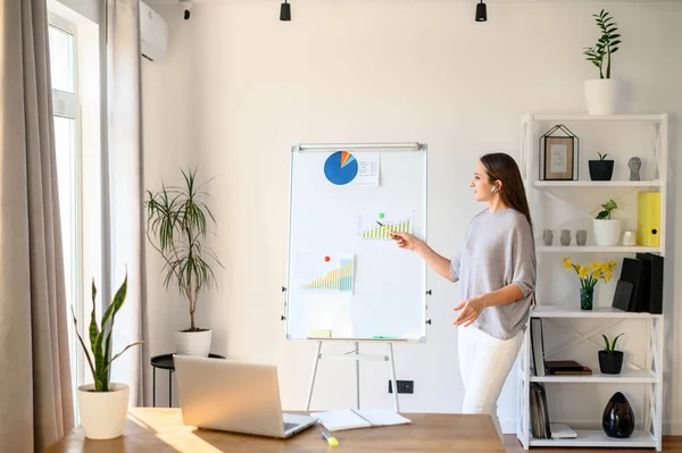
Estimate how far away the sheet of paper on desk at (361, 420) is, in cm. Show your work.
Edges: (311, 414), (411, 422)
True size ≈ 31.8 cm
Size in the image = √((411 - 311)² + (422 - 414)²) = 100 px
Focal length ≈ 810 px
Distance from the camera = focal length × true size / size in the image = 810 × 31.8 / 100 = 257.6 cm
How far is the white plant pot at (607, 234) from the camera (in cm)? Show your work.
Edges: (593, 228), (621, 228)
True size ≈ 16.4 cm
Size in the image = 621 - 593 = 28 px
Distance from the camera = focal length × true size / size in the image = 810 × 16.4 / 28 = 474.4 cm
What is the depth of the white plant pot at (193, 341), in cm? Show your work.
Edges: (175, 343), (211, 343)
True size ≈ 20.7 cm
Size in the image = 211 - 175 = 36 px
Distance from the camera = focal length × true size / size in the image = 810 × 20.7 / 36 = 465.8 cm
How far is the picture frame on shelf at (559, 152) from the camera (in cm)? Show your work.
Edges: (559, 123), (559, 180)
True size ≈ 33.5 cm
Size in the image = 180 - 123 = 57 px
Distance from the camera = focal length × true size / size in the image = 810 × 33.5 / 57 = 476.1 cm
